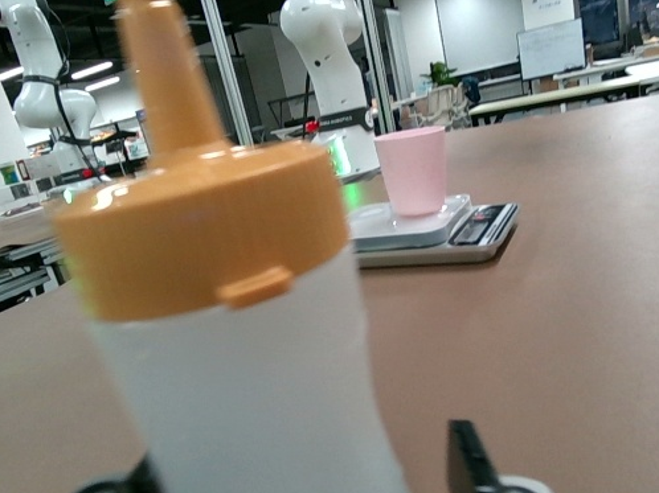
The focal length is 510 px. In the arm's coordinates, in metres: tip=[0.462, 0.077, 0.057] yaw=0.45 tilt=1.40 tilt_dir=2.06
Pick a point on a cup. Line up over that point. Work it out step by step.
Cup: at (412, 169)
Going straight down, the gripper lands: below the picture
Error right in the picture ~ 0.071 m
Error up in the picture ~ 0.373 m
Picture right, in the arm's axes = (cos(yaw), sin(yaw)) = (cos(0.45), sin(0.45)) = (0.900, 0.435)
Picture up, in the arm's axes = (-sin(yaw), cos(yaw)) = (-0.435, 0.900)
Move = error right * picture right + error up * picture up = 0.071 * (0.900, 0.435) + 0.373 * (-0.435, 0.900) = (-0.098, 0.367) m
New position = tip + move = (0.462, 0.077) + (-0.098, 0.367) = (0.364, 0.444) m
Distance to move = sqrt((-0.098)**2 + 0.367**2) = 0.380 m
Lined up before moving (within 0.02 m)? 0.380 >= 0.02, so no
